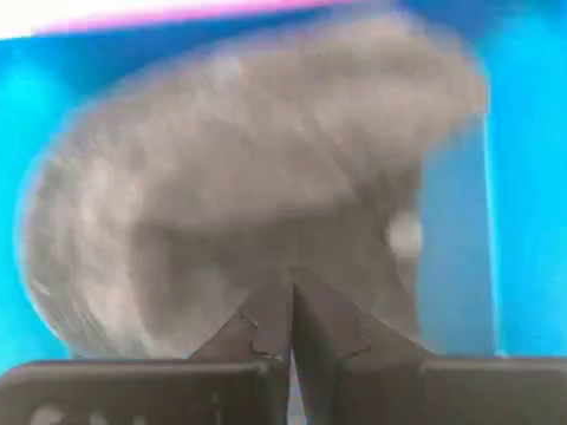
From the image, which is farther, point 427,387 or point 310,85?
point 310,85

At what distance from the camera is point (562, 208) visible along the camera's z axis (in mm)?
148

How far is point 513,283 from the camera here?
167 millimetres

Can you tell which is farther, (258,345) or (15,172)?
(15,172)

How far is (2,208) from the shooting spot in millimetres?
164

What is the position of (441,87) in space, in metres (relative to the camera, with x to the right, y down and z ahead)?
(0.055, -0.044, 0.139)

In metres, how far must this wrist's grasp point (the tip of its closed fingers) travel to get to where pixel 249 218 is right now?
0.04

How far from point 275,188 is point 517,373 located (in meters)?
0.11

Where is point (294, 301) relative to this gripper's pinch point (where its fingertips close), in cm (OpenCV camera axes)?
(0.0, 0.1, -2.5)

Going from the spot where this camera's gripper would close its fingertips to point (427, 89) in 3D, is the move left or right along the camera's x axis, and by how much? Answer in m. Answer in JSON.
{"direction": "right", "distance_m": 0.049}

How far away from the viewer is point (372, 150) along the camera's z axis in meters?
0.14

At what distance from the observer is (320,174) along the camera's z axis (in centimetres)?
14.0

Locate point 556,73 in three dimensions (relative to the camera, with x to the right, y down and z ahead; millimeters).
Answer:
(101, -51, 149)

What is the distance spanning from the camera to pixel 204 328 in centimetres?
14.7

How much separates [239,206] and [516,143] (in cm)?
11.8

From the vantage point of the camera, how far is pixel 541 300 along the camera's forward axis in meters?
0.16

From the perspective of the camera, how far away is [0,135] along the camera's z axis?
164 millimetres

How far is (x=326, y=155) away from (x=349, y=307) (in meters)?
0.07

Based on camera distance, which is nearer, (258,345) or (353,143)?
(258,345)

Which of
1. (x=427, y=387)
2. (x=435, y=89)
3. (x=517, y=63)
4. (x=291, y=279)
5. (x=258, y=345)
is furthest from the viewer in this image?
(x=517, y=63)

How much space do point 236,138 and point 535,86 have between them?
119mm

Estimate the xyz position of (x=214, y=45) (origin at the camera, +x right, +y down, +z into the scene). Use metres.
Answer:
(-0.030, -0.072, 0.162)

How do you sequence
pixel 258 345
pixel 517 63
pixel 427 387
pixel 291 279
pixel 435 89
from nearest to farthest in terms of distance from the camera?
pixel 427 387, pixel 258 345, pixel 291 279, pixel 435 89, pixel 517 63

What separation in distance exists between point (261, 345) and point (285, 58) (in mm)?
113

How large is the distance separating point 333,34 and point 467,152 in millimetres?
79

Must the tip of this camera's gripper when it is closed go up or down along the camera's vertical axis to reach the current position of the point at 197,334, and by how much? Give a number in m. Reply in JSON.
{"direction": "down", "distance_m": 0.029}

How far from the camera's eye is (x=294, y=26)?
0.15 m
